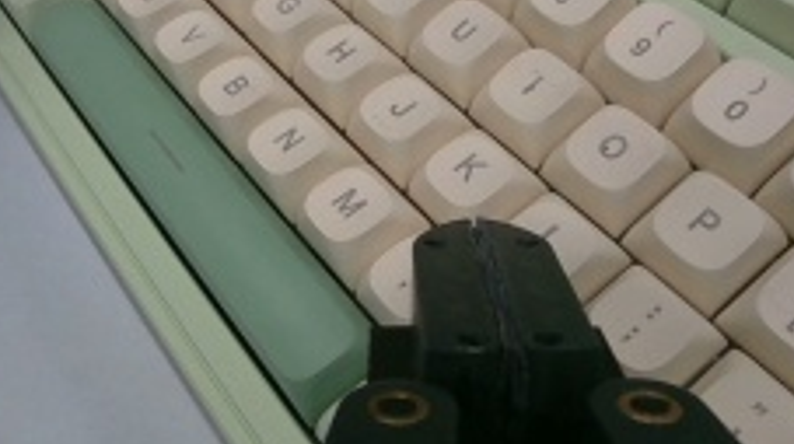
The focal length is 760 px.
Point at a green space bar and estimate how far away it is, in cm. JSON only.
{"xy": [299, 319], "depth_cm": 12.1}
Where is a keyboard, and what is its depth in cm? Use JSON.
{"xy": [344, 29], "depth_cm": 14.9}
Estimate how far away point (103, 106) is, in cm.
15.3
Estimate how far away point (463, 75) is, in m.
0.138
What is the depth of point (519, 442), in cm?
7.2
